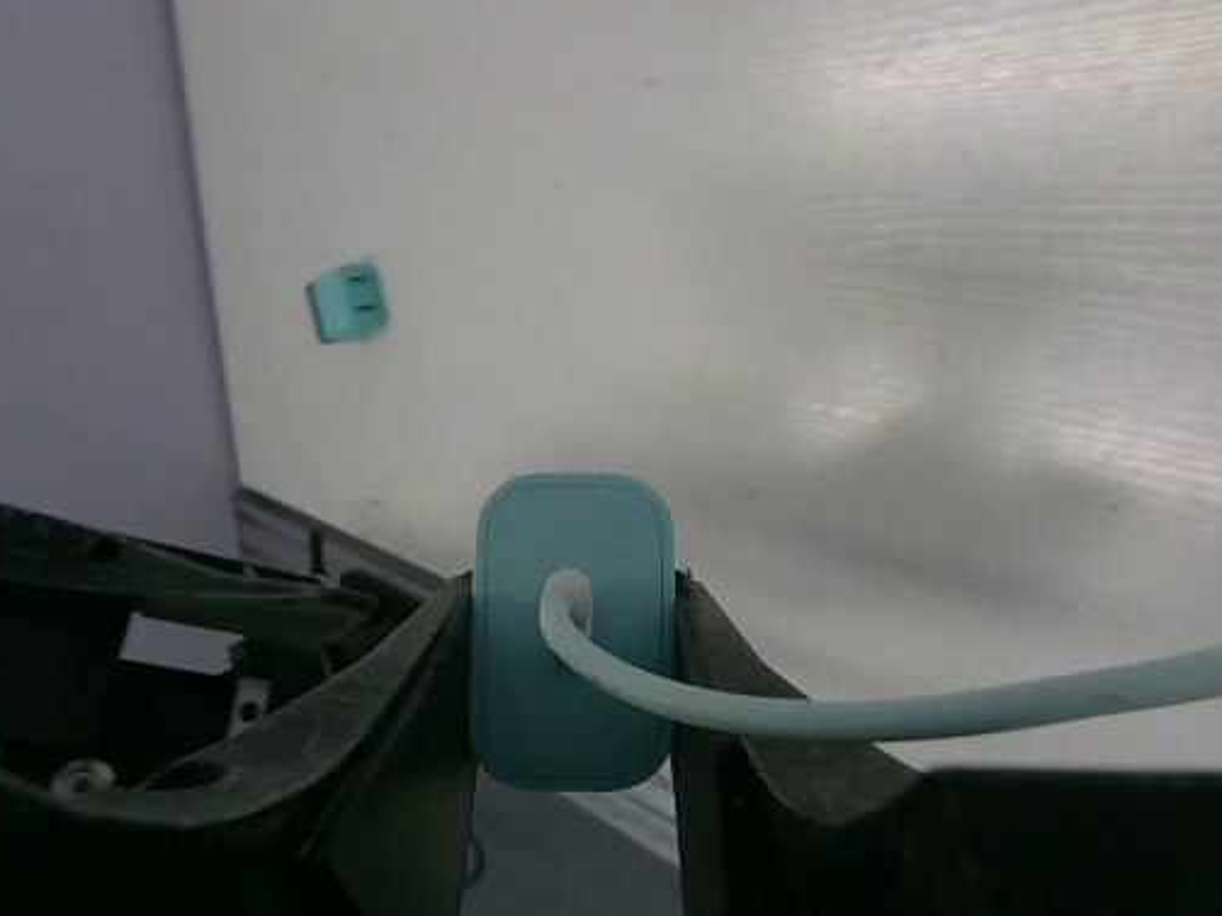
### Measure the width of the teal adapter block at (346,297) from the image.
1.8 inches

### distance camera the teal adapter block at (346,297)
22.8 inches

